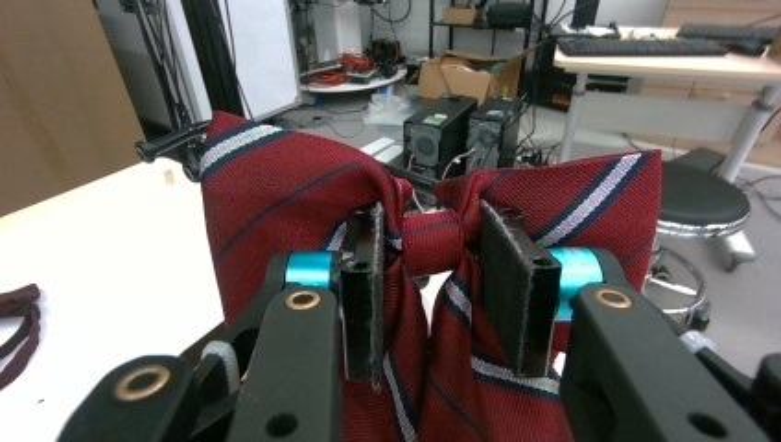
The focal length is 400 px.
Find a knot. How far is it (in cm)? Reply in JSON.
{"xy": [431, 231], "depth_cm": 9.9}
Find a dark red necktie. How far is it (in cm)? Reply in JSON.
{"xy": [288, 179], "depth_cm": 9.9}
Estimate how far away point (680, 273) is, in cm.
123.4
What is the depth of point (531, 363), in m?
0.075
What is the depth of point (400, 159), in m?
1.730
